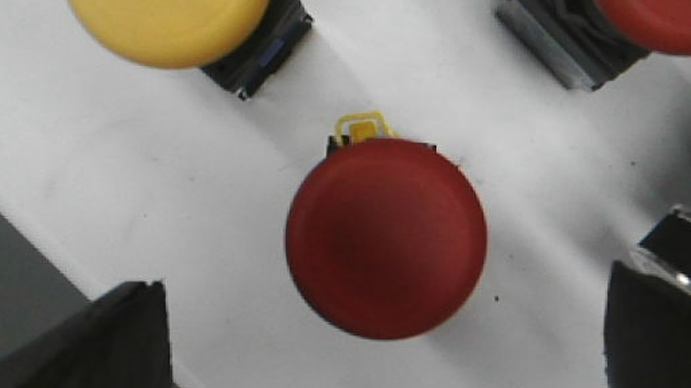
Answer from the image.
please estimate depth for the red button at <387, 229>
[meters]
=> 0.123 meters.
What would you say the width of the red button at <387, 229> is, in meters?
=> 0.038 meters.
